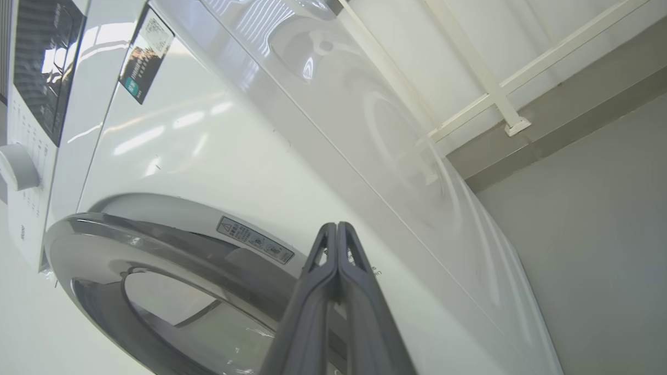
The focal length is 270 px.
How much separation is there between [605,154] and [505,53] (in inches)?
14.18

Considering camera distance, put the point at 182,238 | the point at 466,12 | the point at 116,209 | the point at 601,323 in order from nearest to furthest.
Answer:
1. the point at 182,238
2. the point at 116,209
3. the point at 601,323
4. the point at 466,12

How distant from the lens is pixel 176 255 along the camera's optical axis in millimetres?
174

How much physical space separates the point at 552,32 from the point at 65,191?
103.1 centimetres

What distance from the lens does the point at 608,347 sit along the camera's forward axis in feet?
1.258

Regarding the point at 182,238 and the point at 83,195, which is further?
the point at 83,195

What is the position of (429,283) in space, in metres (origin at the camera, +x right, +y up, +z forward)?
(0.077, -0.078, 0.212)

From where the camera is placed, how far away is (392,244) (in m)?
0.199

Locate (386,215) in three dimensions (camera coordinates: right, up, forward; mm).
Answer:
(43, -23, 215)

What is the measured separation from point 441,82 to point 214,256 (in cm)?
79.1

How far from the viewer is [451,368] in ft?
0.766

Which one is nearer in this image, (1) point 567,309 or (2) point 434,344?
(2) point 434,344

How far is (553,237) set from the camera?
0.567 m

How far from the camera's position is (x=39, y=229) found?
306mm

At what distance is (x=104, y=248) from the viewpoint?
0.647ft

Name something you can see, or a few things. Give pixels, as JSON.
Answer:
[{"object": "knob", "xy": [16, 166]}]

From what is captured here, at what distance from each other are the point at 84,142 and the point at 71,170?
4.7cm

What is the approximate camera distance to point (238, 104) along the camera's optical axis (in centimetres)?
15.6
